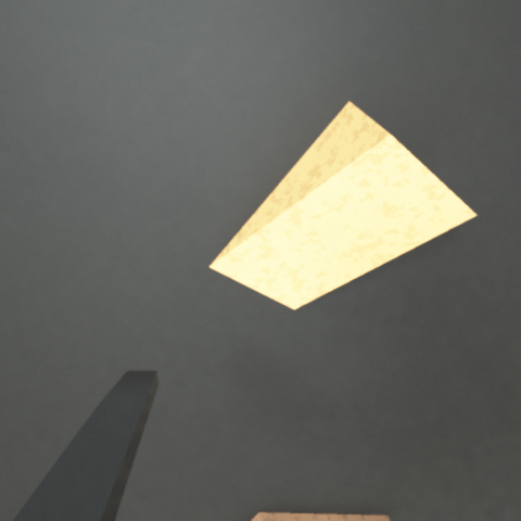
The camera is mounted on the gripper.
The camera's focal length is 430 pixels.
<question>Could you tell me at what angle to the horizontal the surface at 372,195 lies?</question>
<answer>21 degrees</answer>
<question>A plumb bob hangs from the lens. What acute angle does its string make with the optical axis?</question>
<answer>39 degrees</answer>
